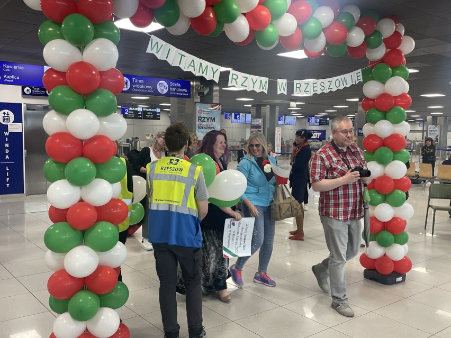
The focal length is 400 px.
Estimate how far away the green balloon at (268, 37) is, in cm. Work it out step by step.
Edge pixels: (256, 41), (277, 29)
Real size: about 21.0 cm
Apparent size = sqrt((277 - 256)^2 + (41 - 29)^2) = 24 px
Distance = focal length * real size / apparent size = 400 * 21.0 / 24 = 350.0 cm
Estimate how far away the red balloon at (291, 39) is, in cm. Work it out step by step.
Edge pixels: (281, 44), (302, 32)
Real size: about 22.5 cm
Apparent size = sqrt((302 - 281)^2 + (44 - 32)^2) = 24 px
Distance = focal length * real size / apparent size = 400 * 22.5 / 24 = 375.0 cm
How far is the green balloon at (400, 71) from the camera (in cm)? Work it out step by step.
Edge pixels: (391, 72), (409, 72)
Real size: about 18.2 cm
Apparent size = 409 - 391 = 18 px
Distance = focal length * real size / apparent size = 400 * 18.2 / 18 = 404.4 cm
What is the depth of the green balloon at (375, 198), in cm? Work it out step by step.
Edge pixels: (374, 189), (374, 206)
Real size: about 17.6 cm
Apparent size = 206 - 189 = 17 px
Distance = focal length * real size / apparent size = 400 * 17.6 / 17 = 414.1 cm
